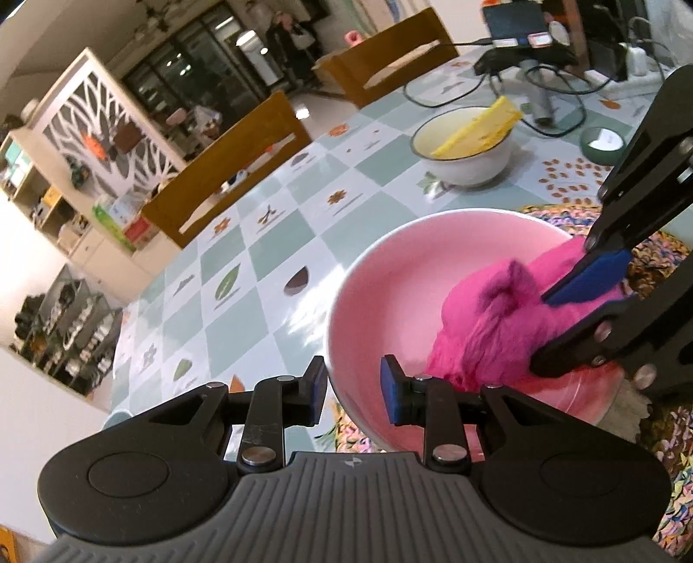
Work out how much farther the surface at x=89, y=275 lies from the camera than the surface at x=266, y=309 does. Measure in mm.
Answer:
1583 mm
Tell me how far into the scene the white bowl at x=469, y=171 sits, measured from the camera. Measure in mm.
Answer:
296 mm
Could you check if the flat yellow sponge at x=481, y=128 is closer to the camera than 400 mm? Return a boolean.
Answer:
true
How far apart, point to point, are the white bowl at x=469, y=171 and the flat yellow sponge at x=481, y=128 in mm?
Answer:
48 mm
Guess how far the surface at x=267, y=11 is from the lens. Measure in mm.
Answer:
3219 mm
